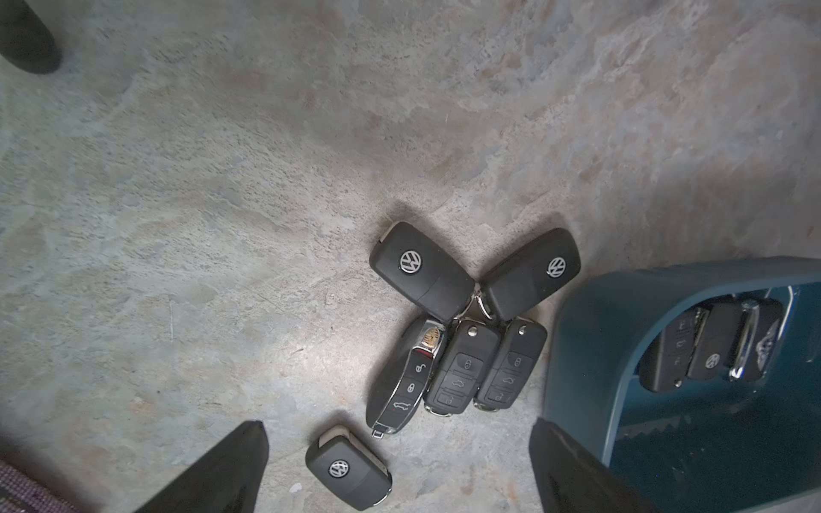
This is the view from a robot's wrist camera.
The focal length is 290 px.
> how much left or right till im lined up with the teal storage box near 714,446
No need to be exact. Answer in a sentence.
It's 11 in to the right.
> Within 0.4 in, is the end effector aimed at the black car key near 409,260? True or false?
false
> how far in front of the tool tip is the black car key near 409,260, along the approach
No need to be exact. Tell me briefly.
About 3 in along the axis.
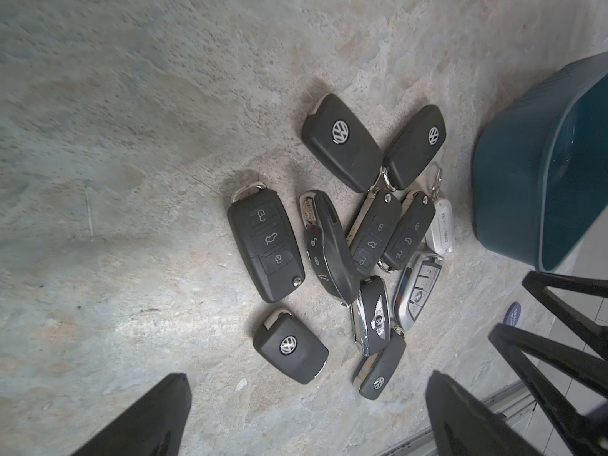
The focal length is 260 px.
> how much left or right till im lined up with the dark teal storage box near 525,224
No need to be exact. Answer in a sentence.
It's 8 in to the right.
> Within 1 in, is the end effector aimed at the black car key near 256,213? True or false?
false
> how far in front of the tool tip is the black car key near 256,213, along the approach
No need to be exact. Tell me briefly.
About 3 in along the axis.
